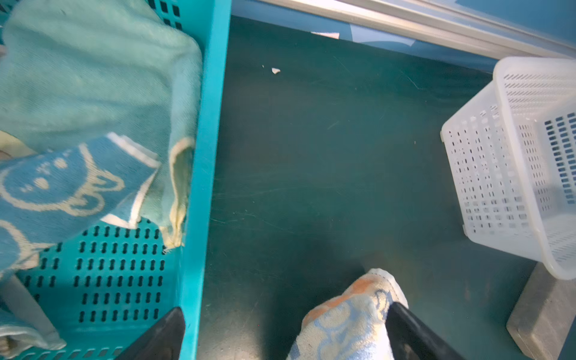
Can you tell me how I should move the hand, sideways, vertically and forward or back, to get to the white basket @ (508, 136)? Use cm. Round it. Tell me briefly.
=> 26 centimeters right, 4 centimeters up and 17 centimeters forward in the hand's frame.
